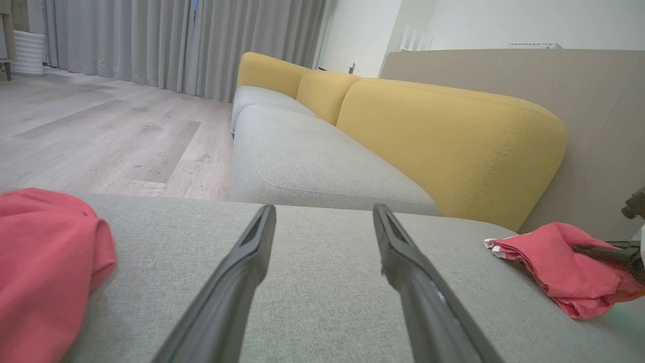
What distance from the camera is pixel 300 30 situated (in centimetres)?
310.9

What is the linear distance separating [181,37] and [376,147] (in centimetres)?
293.9

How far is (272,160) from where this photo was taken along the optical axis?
625mm

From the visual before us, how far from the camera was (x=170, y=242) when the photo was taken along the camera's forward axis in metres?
0.236

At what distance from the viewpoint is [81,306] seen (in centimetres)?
12.3

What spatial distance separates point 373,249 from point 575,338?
0.808ft

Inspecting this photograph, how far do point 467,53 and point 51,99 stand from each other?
2592mm

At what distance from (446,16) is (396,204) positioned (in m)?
1.656

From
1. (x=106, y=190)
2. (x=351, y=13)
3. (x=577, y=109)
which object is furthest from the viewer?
(x=351, y=13)

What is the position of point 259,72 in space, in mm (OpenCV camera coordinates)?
(-629, -1207, 2440)

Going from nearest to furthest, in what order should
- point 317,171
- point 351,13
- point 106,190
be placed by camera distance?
point 317,171, point 106,190, point 351,13

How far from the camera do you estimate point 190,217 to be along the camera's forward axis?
0.288 m

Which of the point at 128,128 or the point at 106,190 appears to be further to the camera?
the point at 128,128

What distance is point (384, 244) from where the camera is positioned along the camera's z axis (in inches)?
3.60

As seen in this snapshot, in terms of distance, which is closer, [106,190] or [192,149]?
[106,190]

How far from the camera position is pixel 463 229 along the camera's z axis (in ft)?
1.613

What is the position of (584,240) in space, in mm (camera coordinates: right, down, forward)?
(383, 69, 343)

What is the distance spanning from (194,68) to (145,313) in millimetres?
3480

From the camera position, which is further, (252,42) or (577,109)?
(252,42)

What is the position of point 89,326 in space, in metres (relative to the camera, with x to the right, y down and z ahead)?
(-0.147, 0.084, 0.147)

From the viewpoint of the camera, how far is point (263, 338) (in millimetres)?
173

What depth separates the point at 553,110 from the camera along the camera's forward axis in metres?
0.785

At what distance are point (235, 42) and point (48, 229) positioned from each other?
3496 mm
